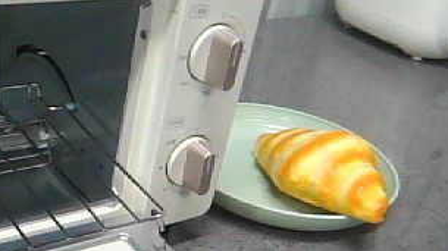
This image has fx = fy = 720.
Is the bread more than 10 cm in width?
no

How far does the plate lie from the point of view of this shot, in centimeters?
58.7

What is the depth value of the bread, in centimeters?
54.2

